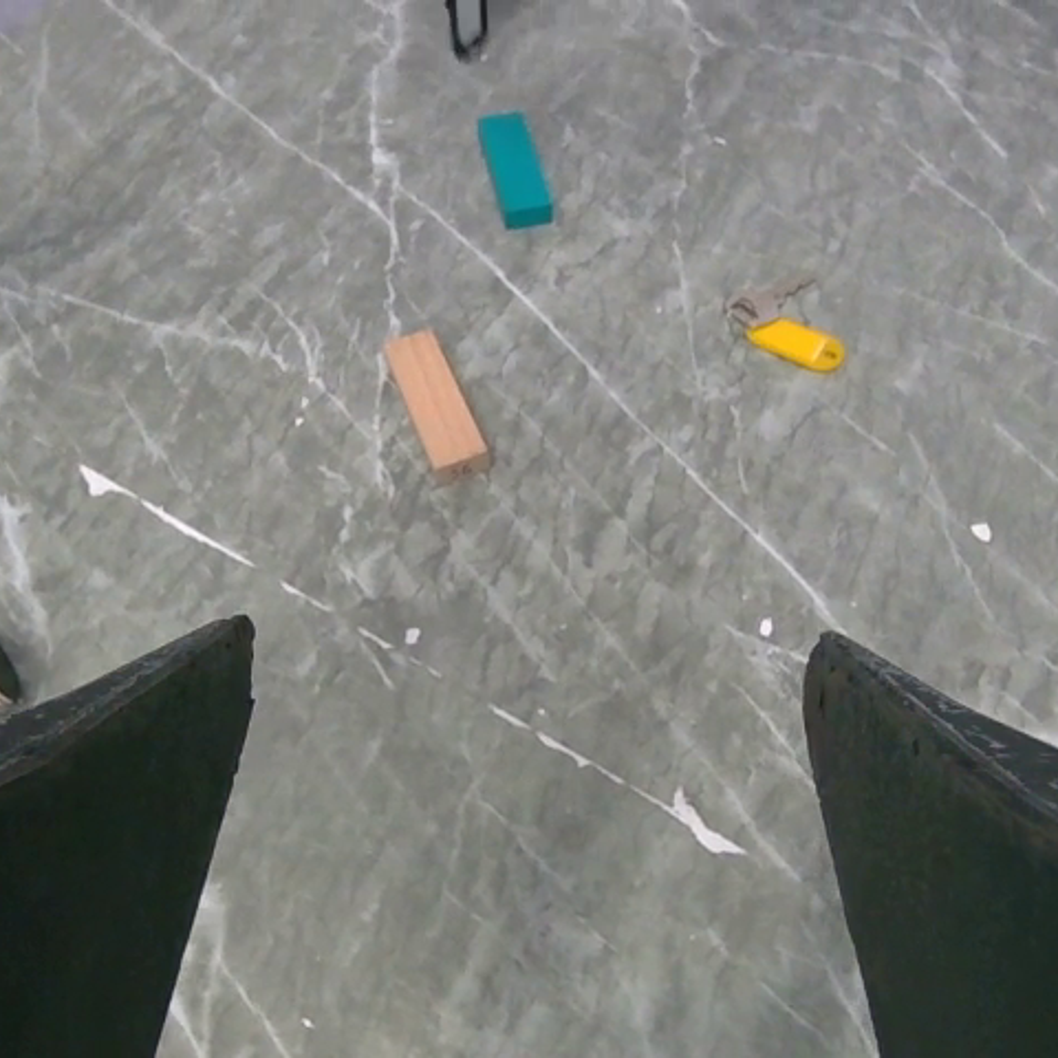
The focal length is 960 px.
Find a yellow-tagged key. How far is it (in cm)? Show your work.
Position in the image: (790, 340)
Edge pixels: (750, 326), (841, 360)
Size in pixels = sqrt((841 - 750)^2 + (360 - 326)^2) = 97 px
Physical size: about 4.6 cm
Depth = focal length * physical size / size in pixels = 960 * 4.6 / 97 = 45.5 cm
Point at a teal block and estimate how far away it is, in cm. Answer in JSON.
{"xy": [516, 177], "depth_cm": 49.5}
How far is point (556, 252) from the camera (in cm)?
48.6
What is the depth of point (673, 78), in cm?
55.3
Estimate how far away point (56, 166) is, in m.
0.519
